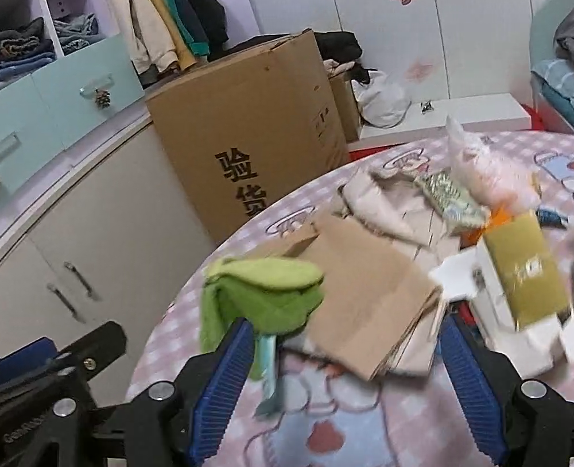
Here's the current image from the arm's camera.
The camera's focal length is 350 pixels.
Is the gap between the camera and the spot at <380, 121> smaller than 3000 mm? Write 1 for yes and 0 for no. 1
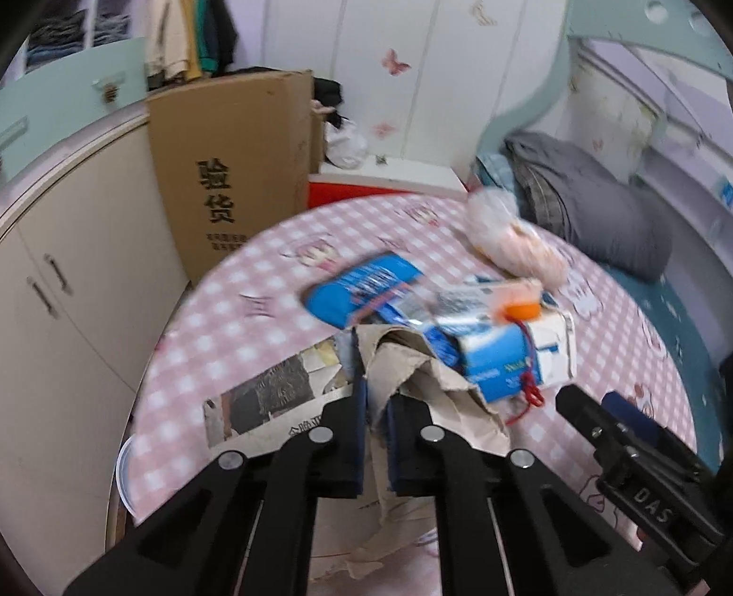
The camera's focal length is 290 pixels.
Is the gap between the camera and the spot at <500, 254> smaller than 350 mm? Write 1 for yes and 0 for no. 1
